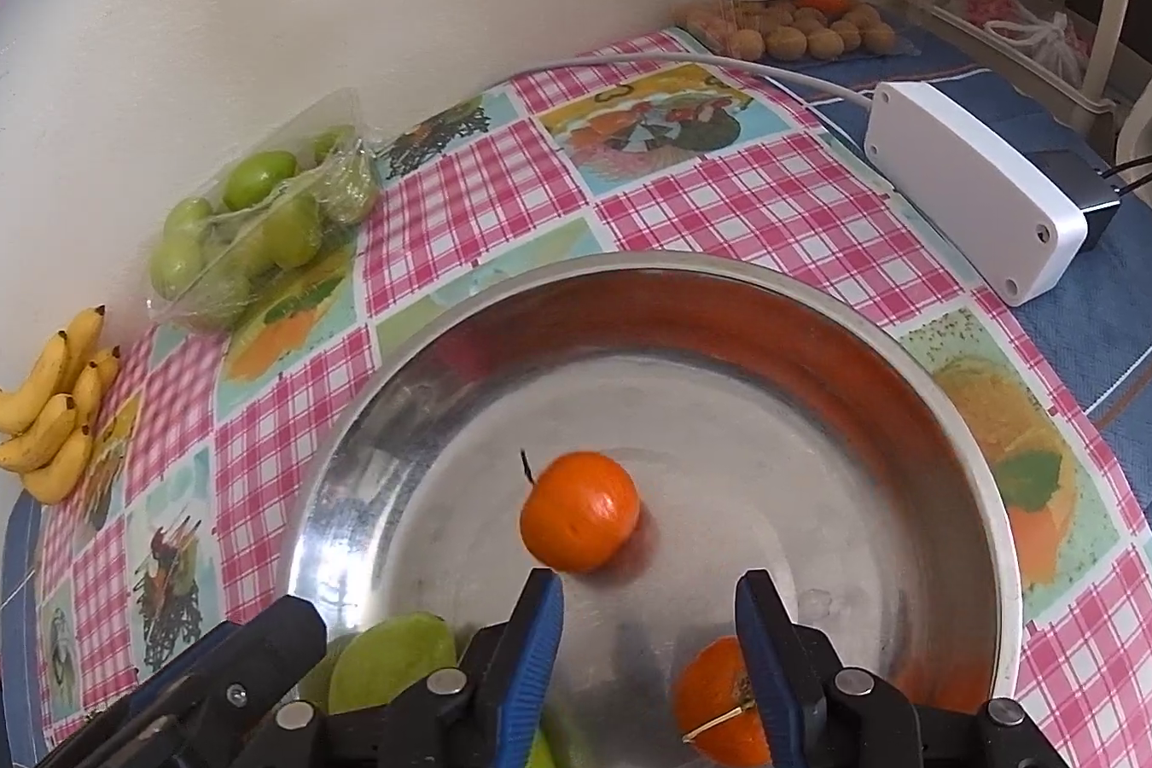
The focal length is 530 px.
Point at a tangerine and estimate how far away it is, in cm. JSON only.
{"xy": [579, 511], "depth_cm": 15.3}
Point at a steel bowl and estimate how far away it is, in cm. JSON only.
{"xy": [778, 433], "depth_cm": 17.3}
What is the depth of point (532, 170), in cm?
25.6
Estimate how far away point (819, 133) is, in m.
0.235
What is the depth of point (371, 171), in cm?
25.6
